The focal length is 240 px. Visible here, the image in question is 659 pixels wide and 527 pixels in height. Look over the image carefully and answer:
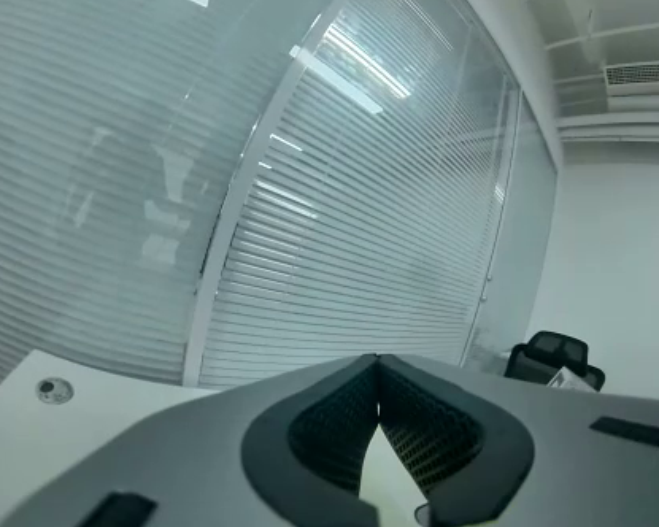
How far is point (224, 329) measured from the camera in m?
0.50

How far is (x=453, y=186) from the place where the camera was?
0.73 meters

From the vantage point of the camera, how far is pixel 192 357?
45.8 cm

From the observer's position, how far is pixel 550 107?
3.581 feet

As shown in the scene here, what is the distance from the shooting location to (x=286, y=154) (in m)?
0.48

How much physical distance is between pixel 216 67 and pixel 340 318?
63.0 centimetres

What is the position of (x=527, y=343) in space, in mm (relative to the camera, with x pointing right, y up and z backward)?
(961, -430, -921)

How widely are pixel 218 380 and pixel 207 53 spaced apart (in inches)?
26.45

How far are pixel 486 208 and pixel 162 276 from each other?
109.5 cm

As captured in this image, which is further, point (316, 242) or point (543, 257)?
point (543, 257)

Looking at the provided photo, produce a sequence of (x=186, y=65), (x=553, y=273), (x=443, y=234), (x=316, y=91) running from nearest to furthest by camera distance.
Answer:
(x=186, y=65) → (x=316, y=91) → (x=443, y=234) → (x=553, y=273)

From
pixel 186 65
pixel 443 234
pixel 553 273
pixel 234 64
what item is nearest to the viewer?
pixel 186 65

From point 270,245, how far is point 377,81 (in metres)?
0.50

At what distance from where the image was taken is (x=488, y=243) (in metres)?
0.90

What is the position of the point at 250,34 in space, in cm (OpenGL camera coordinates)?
(-18.9, 46.8, -37.2)

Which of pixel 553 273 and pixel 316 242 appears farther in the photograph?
pixel 553 273

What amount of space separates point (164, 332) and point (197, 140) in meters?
0.37

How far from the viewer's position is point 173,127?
37.1 cm

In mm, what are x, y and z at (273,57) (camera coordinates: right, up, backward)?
(-137, 431, -410)

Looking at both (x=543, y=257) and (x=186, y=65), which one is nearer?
(x=186, y=65)

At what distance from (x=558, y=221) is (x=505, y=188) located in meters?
1.08

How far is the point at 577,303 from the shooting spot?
1188 mm

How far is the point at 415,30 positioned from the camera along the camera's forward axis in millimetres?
529
